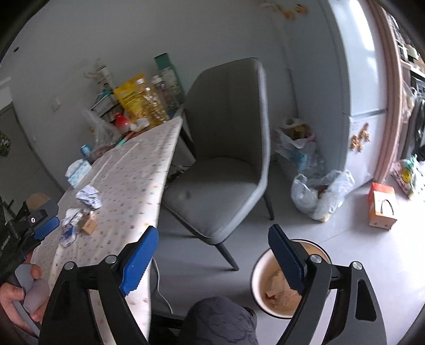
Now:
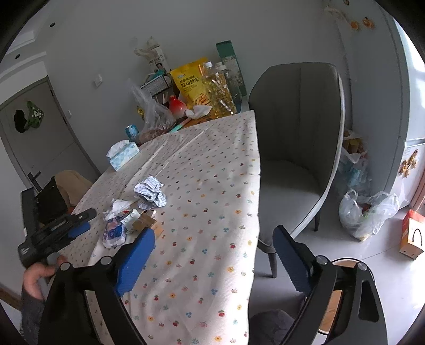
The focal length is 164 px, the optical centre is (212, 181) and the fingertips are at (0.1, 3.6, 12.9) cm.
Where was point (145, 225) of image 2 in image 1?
[84, 222]
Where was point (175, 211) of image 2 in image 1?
[105, 209]
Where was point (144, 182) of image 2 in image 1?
[83, 190]
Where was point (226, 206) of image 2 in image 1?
[134, 199]
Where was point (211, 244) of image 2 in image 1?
[120, 228]
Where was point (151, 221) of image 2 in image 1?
[86, 218]
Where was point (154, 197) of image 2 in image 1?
[92, 201]
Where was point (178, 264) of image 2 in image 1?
[101, 246]
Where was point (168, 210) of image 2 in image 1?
[101, 210]
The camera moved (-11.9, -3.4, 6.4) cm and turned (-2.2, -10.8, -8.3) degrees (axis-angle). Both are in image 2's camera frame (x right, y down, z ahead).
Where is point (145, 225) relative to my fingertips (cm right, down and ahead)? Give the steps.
Same point in image 1: (84, 222)
Lens distortion: noticeable, but triangulation still works here
With the camera's turn undone = (84, 222) rotated by (2.2, 10.8, 8.3) degrees = (125, 197)
Parallax in y = 197 − 225 = -28 px
Pixels from centre = 197 − 181 = 16 px
Depth = (focal length × move down − pixels from centre × move ahead) ÷ parallax = (164 × (-3.4) − 16 × 6.4) ÷ (-28) = (-557.6 − 102.4) ÷ (-28) = -660 ÷ (-28) = 23.6 cm
Right of the camera ≈ -10.6 cm
Down from the camera ≈ 6.9 cm
From the fingertips = (right, down, depth) − fingertips = (-10.6, 6.9, 23.6) − (0.1, 3.6, 12.9) = (-10.7, 3.3, 10.7) cm
Is that point where the fingertips would close? no
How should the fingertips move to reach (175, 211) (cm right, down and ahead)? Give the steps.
Same point in image 1: (105, 209)
Lens distortion: too large to triangulate
Estimated depth ≈ 28.4 cm
Right of the camera ≈ -6.6 cm
Down from the camera ≈ 5.3 cm
From the fingertips = (right, down, depth) − fingertips = (-6.6, 5.3, 28.4) − (0.1, 3.6, 12.9) = (-6.7, 1.7, 15.5) cm
Is that point where the fingertips would close? no
